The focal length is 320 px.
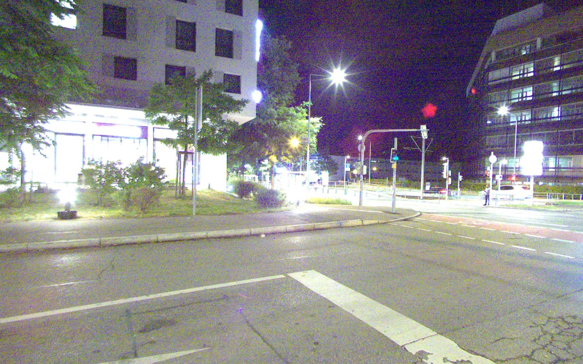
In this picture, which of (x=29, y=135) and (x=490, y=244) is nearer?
(x=490, y=244)

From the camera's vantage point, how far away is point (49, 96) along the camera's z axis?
9970 millimetres

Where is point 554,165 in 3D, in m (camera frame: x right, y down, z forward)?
(40.84, -2.54, 49.17)

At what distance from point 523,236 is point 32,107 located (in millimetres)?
15007

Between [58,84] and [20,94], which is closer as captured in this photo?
[58,84]

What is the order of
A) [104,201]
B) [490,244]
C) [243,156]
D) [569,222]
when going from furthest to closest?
[243,156]
[569,222]
[104,201]
[490,244]

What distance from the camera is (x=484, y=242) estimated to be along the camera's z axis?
758 centimetres

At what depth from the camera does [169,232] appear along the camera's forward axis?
275 inches

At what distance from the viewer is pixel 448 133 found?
36.5m

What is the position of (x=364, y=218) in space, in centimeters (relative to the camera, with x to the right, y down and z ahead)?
(250, 119, 1086)

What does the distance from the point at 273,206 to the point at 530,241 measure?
308 inches

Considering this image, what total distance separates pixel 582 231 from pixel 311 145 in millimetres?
26757

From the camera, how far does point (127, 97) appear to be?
745 inches

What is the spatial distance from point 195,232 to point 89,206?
462 centimetres

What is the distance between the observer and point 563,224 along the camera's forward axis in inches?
457

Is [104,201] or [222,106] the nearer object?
[104,201]

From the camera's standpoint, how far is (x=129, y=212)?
905 centimetres

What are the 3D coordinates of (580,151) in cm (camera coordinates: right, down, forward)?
(4286, -427, 4689)

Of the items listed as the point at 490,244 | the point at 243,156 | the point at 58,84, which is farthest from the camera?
the point at 243,156

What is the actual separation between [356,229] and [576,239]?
228 inches

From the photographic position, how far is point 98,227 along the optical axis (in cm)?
705

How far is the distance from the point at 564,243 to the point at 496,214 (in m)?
7.66

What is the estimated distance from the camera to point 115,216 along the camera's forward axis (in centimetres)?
837
